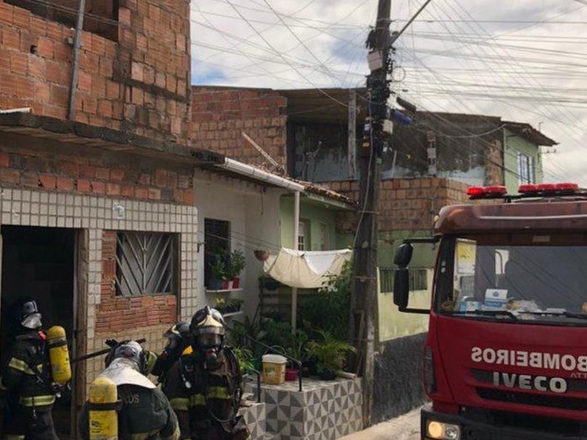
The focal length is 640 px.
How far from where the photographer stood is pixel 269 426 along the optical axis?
336 inches

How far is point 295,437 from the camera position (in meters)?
8.33

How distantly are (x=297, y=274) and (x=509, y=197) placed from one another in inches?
180

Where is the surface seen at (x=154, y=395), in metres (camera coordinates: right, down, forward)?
(-0.96, 1.21, 4.36)

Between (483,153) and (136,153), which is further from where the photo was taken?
(483,153)

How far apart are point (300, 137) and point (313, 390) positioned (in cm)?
1137

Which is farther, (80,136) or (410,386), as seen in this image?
(410,386)

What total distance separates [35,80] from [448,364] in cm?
454

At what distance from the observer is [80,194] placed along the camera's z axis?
6.36 m

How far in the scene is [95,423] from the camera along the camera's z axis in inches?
158

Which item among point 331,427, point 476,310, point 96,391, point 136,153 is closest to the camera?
point 96,391

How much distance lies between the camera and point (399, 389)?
439 inches

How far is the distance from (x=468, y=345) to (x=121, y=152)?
4.10m

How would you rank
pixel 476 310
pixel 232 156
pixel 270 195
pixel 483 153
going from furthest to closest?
pixel 483 153
pixel 232 156
pixel 270 195
pixel 476 310

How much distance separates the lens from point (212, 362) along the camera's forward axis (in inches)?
204

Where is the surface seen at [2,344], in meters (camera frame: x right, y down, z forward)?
(-3.04, 1.31, 6.59)

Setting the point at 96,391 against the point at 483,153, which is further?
the point at 483,153

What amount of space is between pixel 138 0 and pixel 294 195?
5134 millimetres

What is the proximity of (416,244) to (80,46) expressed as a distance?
1128 cm

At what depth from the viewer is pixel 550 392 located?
470cm

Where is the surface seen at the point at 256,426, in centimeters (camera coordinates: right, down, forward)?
(-46, 252, 779)

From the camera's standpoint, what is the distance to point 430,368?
17.5ft

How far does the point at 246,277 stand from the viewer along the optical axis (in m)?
11.1
